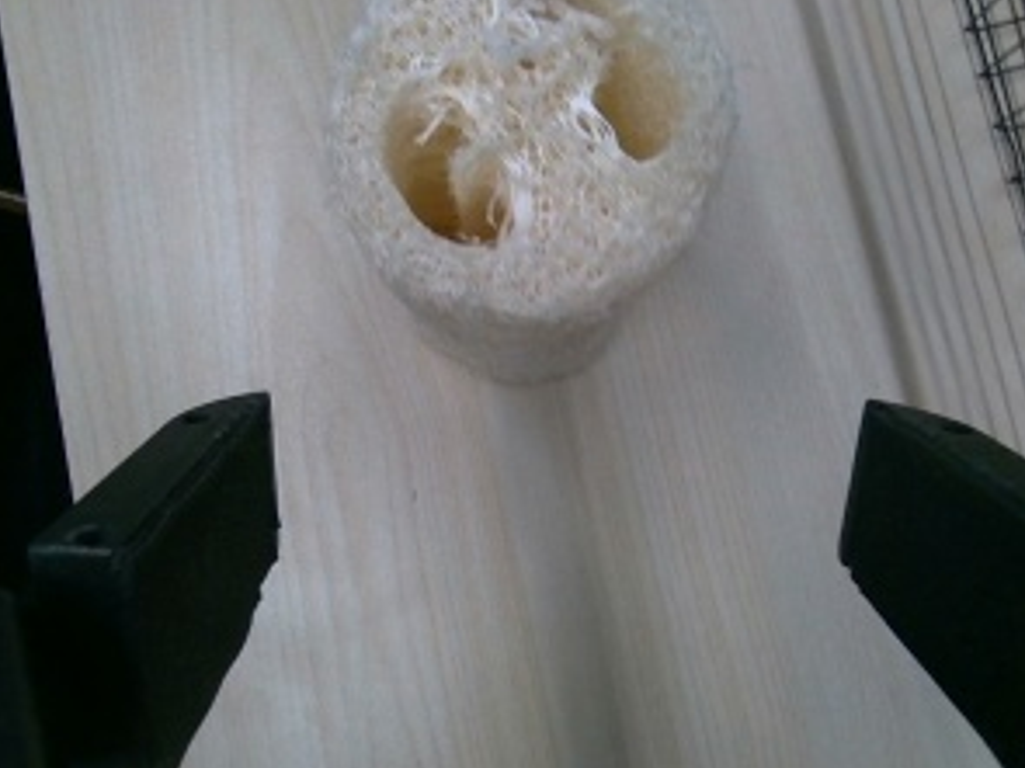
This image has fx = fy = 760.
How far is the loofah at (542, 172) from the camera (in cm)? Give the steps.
Real size: about 5.6 cm
Edge pixels: (335, 172), (717, 172)
Size in pixels = 717 - 335 = 382 px
Depth = focal length * real size / size in pixels = 760 * 5.6 / 382 = 11.1 cm
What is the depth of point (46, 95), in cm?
20.1
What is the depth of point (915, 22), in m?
0.188
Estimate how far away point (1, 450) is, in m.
0.287
